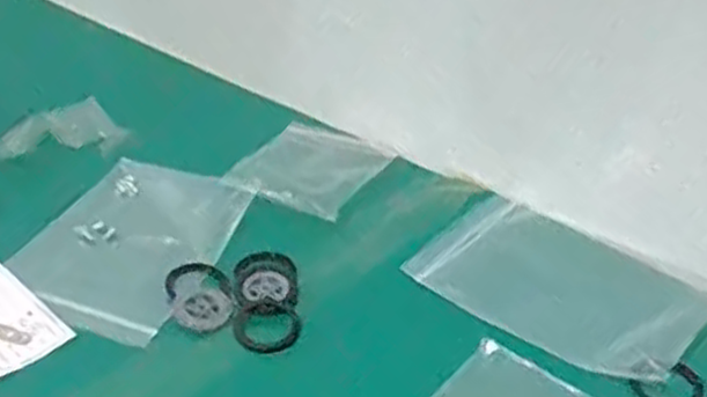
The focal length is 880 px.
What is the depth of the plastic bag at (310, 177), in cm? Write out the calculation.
Opposite edges: (224, 179), (395, 154)
Physical size ≈ 12.2 cm
Apparent size = √((395 − 224)² + (179 − 154)²) = 173 px
Depth = focal length × physical size ÷ apparent size = 880 × 12.2 ÷ 173 = 62.1 cm
